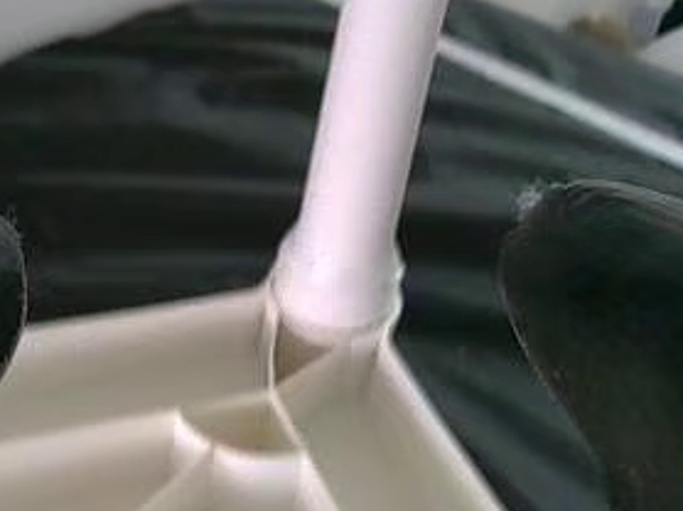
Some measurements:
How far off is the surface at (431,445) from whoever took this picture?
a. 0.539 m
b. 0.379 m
b.
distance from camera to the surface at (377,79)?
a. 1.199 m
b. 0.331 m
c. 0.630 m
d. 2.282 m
b.
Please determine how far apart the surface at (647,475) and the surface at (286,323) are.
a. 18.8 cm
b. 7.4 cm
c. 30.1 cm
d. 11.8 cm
c.
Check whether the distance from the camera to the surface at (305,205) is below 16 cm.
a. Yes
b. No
b.
